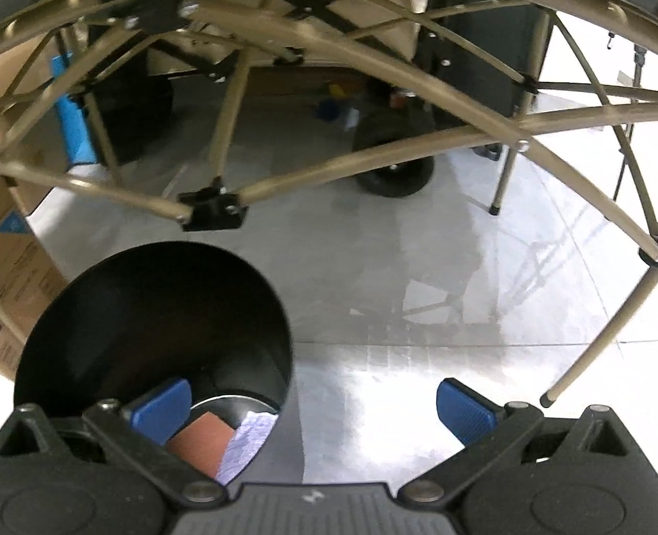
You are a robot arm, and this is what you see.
I'd like the distance from the camera to the surface at 543,251.
(a) 1.835m (b) 0.414m (c) 0.679m (d) 1.116m
=> c
quick q: the surface at 549,432 under 0.039m from the cam?
(a) No (b) Yes
=> a
When you look at this picture and think about how far things are from the camera, which would you say is nearer, the surface at 321,110 or the surface at 61,92?
(a) the surface at 321,110 (b) the surface at 61,92
=> b
Which is nearest the camera out of the surface at 382,50 and the surface at 371,376?
(a) the surface at 382,50 (b) the surface at 371,376
=> b
Tell me how far into the scene the surface at 390,171 sits, measured from the camera.
(a) 1.057m (b) 0.723m
=> b
Can you estimate how far the surface at 382,50 is from the surface at 549,432?
(a) 0.683m (b) 0.414m
=> a
